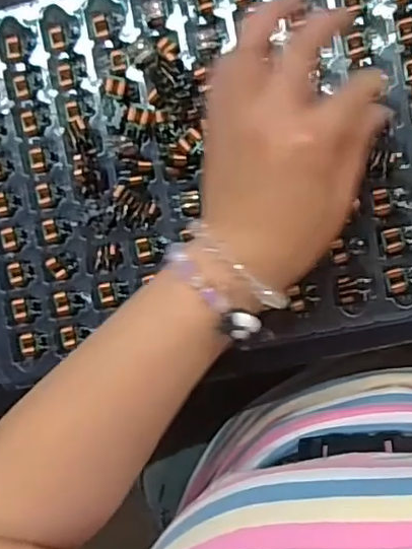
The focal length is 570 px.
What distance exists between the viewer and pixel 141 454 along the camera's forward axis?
1.004ft

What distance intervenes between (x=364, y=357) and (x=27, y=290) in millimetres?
269

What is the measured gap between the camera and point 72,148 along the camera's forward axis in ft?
1.27

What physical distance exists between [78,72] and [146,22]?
5.4cm

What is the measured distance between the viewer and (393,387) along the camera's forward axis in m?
0.35

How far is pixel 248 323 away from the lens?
0.27 metres

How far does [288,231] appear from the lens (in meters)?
0.27

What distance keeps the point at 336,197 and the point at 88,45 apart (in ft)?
0.68

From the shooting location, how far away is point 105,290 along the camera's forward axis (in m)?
0.39

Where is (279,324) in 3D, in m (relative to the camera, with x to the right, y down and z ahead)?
(0.050, 0.034, 0.367)

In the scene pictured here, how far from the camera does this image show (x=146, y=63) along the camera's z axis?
369 mm

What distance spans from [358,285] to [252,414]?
0.13 m

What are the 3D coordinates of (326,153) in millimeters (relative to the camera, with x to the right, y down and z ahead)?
(57, -55, 263)

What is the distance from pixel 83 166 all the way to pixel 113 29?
0.09 metres

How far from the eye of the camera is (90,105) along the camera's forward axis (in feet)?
1.27

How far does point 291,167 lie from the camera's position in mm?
256

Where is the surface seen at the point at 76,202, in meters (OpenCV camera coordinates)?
(-0.080, -0.045, 0.389)
